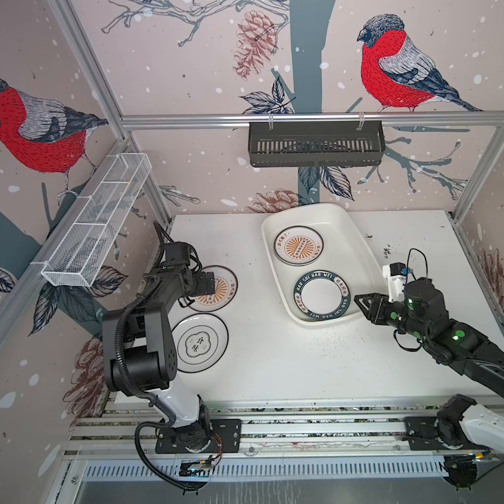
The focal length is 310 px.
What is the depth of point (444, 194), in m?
1.20
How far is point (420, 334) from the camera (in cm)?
61.8
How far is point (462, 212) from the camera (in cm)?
122.6
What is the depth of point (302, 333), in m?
0.92
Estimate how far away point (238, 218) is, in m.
1.24
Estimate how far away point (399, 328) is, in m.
0.66
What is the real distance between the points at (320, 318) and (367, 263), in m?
0.25
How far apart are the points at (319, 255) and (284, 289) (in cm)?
17.5
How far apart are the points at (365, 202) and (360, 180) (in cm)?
10.4
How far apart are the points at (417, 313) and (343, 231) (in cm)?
60.1
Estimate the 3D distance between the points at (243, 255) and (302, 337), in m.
0.38
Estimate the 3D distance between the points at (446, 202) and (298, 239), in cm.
61.9
